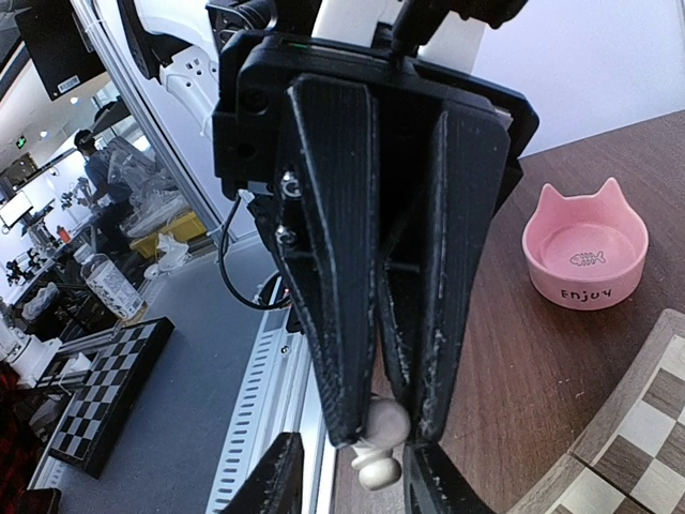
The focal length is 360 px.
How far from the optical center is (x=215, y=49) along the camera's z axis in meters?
0.235

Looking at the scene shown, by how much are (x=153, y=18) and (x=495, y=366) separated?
0.448 m

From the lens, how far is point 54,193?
91.90 inches

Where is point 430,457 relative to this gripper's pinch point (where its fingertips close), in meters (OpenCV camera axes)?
(0.017, -0.008, -0.019)

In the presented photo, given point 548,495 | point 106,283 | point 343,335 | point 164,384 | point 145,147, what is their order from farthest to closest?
point 145,147 → point 106,283 → point 164,384 → point 548,495 → point 343,335

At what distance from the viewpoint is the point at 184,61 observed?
0.339 metres

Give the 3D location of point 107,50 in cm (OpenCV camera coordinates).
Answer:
(-44.6, -37.7, 49.8)

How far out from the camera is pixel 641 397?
172 mm

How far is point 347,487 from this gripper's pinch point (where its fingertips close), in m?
0.200

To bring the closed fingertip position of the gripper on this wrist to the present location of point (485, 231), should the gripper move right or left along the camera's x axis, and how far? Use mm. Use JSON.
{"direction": "right", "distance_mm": 29}

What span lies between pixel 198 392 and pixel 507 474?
1.173 ft

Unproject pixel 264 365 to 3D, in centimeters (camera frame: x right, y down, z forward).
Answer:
(-9.5, 12.8, 39.7)

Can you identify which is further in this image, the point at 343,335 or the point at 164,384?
the point at 164,384

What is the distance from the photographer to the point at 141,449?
13.94 inches

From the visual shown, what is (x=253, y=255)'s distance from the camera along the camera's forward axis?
638 millimetres

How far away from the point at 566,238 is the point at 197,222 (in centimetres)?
71.6

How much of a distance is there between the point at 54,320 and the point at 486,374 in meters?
2.900

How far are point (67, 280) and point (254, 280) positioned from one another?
261.7cm

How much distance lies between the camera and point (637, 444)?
5.97 inches

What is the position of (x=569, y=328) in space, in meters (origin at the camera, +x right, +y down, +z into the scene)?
(0.191, 0.064, 0.269)

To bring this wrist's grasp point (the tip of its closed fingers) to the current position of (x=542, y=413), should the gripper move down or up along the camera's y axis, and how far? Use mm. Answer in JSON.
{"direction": "down", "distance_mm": 64}

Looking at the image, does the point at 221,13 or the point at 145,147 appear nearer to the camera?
the point at 221,13

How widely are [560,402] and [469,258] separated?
23.0cm

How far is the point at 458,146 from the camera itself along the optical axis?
0.266ft

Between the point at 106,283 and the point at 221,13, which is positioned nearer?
the point at 221,13

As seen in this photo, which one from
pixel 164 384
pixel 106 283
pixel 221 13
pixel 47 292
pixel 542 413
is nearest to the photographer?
pixel 221 13

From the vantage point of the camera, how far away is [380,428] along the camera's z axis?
6.5 cm
